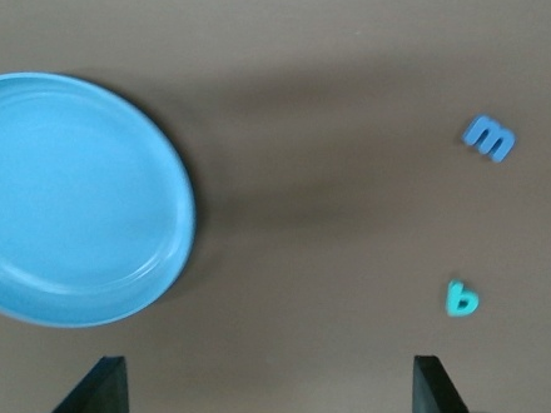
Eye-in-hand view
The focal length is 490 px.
How far across, left or right, is the blue plate at (49, 197) from the jaws? Report lengths in centimetres. Leave out the unit. Use signs: + is left.
18.0
How far should the end effector advance along its axis to be level with the blue plate at (49, 197)? Report lengths in centimetres. Leave out the unit.
20.3
gripper cam: up or down to line up with the blue plate at (49, 197)?
up
